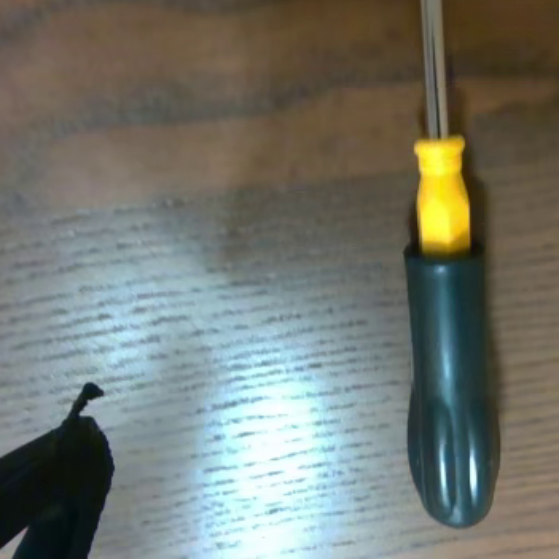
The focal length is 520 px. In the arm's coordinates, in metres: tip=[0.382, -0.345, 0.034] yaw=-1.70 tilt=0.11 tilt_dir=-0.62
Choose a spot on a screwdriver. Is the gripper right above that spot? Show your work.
Screwdriver: at (454, 416)
Going straight down, the gripper lands at: (343, 352)
Gap right in the image: about 0.025 m
Gap up in the image: about -0.007 m
Image right, in the arm's axes = (cos(yaw), sin(yaw)) = (cos(-1.70), sin(-1.70)) = (-0.129, -0.992)
Image up, in the arm's axes = (-sin(yaw), cos(yaw)) = (0.992, -0.129)
Move = gap right * image right + gap up * image up = 0.025 * (-0.129, -0.992) + (-0.007) * (0.992, -0.129) = (-0.010, -0.024) m
Target = tip + move = (0.382, -0.345) + (-0.010, -0.024) = (0.372, -0.369) m
Distance to move = sqrt((-0.010)^2 + (-0.024)^2) = 0.026 m
Lined up (within 0.02 m)? 0.026 >= 0.02, so no
